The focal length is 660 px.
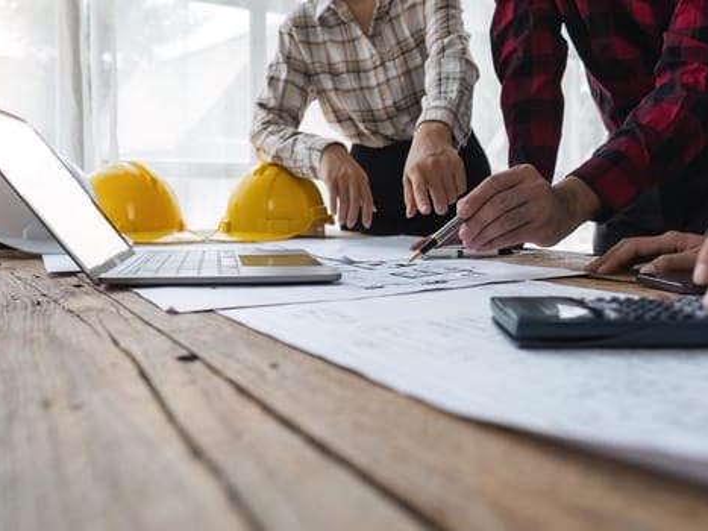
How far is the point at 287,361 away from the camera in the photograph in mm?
329

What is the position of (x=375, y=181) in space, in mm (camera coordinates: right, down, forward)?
(50, -194, 1521)

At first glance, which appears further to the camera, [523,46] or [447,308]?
[523,46]

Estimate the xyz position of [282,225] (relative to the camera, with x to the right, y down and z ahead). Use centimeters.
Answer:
(-14, -8, 136)

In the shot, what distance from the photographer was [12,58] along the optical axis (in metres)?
2.13

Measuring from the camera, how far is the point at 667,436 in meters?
0.20

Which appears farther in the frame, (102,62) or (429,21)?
(102,62)

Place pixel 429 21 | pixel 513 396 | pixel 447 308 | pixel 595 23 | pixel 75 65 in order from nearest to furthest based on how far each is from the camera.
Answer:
pixel 513 396
pixel 447 308
pixel 595 23
pixel 429 21
pixel 75 65

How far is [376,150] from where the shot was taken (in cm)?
156

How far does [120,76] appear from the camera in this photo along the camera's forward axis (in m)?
2.26

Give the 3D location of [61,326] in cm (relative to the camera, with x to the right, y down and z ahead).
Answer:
(-18, 4, 43)

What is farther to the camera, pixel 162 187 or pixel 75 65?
pixel 75 65

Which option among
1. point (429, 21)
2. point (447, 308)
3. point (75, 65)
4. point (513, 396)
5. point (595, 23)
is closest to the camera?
point (513, 396)

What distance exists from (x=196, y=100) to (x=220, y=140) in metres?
0.16

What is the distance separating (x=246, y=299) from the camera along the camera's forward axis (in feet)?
1.72

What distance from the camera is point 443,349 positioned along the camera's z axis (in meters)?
0.34

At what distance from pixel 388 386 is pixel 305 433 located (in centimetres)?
6

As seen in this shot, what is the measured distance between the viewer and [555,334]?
0.33 metres

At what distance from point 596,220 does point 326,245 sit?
455 mm

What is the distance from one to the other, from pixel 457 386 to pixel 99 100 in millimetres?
2232

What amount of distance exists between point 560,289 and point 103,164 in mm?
1978

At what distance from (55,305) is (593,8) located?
3.09 feet

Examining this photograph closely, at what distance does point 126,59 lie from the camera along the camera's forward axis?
2.27m
